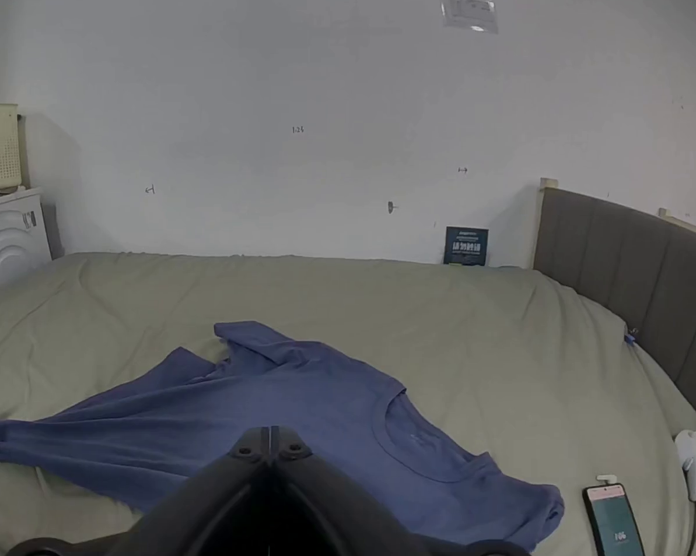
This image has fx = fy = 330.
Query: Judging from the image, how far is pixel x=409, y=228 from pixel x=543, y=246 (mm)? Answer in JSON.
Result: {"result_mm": 518}
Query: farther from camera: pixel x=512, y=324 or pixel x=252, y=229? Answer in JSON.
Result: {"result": "pixel x=252, y=229"}
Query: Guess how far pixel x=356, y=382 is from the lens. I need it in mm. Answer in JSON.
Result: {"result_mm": 504}
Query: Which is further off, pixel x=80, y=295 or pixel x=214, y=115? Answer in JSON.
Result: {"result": "pixel x=214, y=115"}
